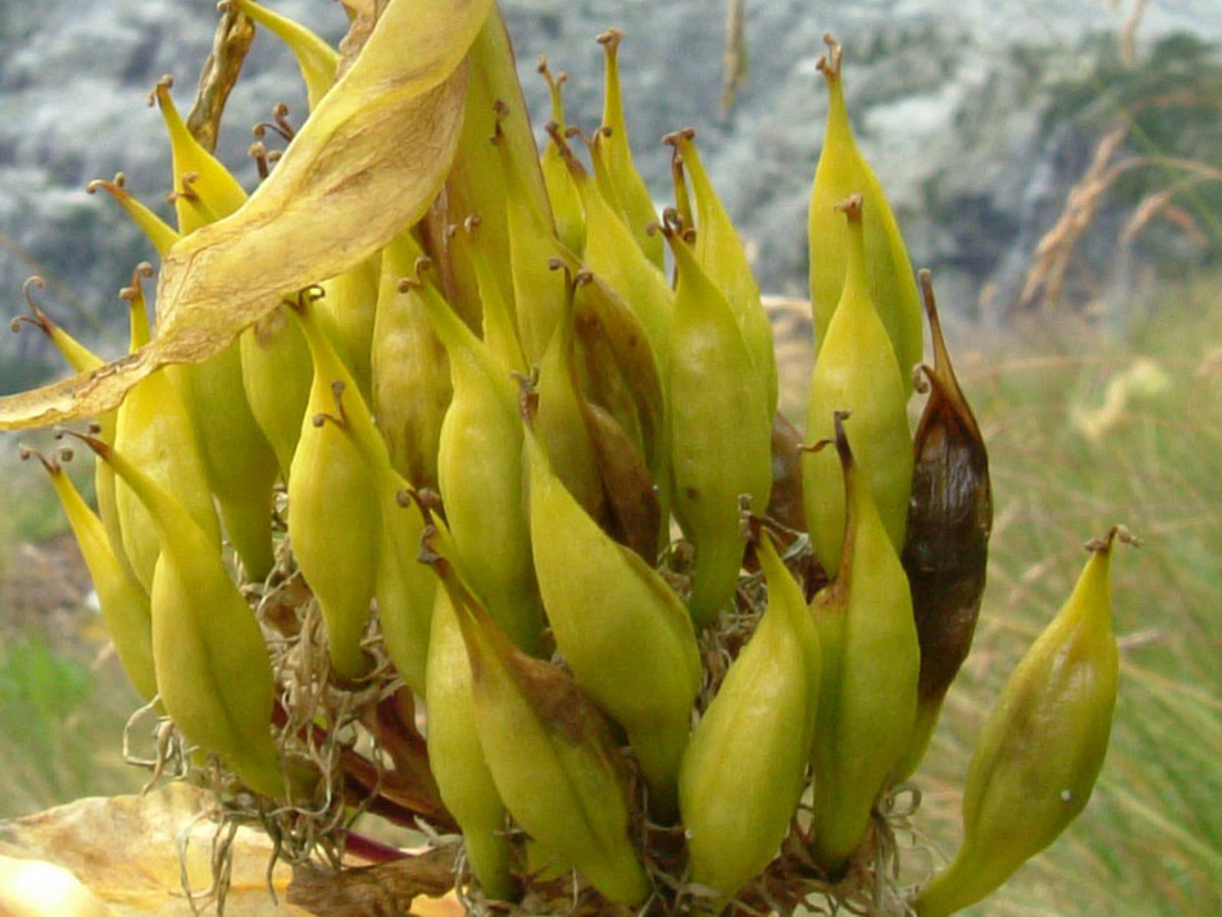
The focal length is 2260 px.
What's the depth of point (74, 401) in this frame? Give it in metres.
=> approximately 0.187 m
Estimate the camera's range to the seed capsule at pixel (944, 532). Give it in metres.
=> approximately 0.197 m
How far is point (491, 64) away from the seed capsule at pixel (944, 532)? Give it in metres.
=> approximately 0.057 m
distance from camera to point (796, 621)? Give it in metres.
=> approximately 0.187 m
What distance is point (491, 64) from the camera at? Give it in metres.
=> approximately 0.200 m
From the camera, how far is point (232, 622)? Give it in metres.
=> approximately 0.196 m
